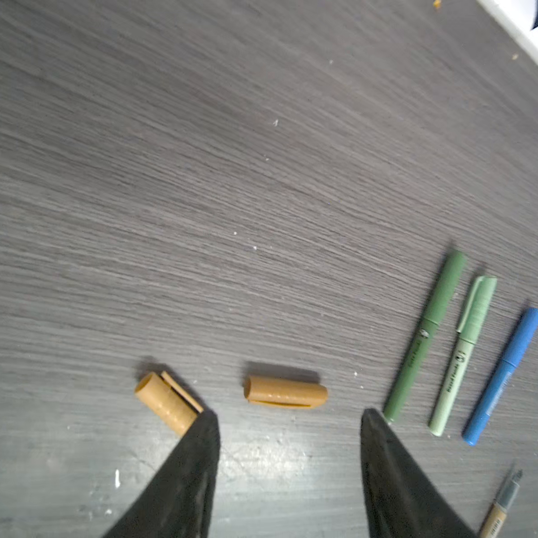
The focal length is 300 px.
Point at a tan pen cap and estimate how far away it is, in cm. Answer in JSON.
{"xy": [267, 391], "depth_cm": 19.0}
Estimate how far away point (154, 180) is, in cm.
16.4
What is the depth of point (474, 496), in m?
0.303
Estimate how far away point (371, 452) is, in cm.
8.2
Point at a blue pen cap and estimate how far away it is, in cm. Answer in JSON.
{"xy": [530, 320], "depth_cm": 29.5}
